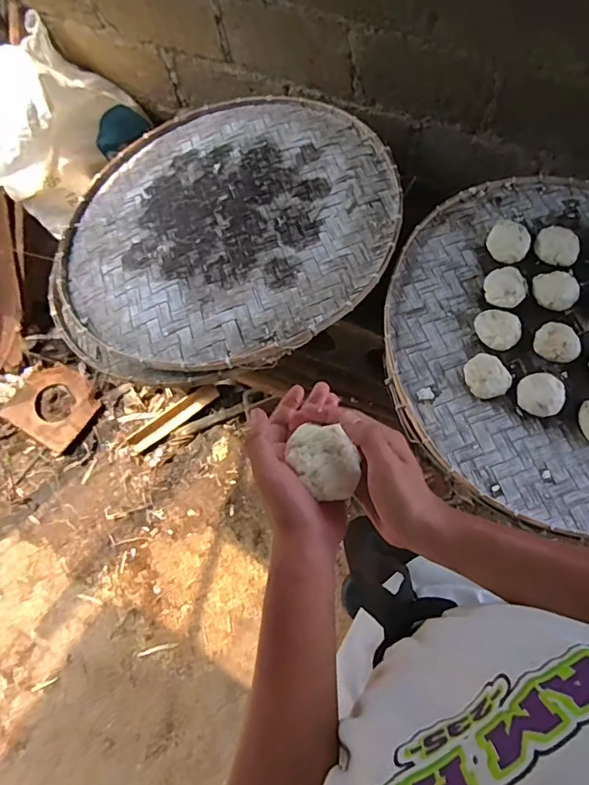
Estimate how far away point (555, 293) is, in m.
0.899
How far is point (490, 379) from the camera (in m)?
0.825
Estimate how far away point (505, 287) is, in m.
0.901
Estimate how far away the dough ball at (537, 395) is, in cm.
83.9
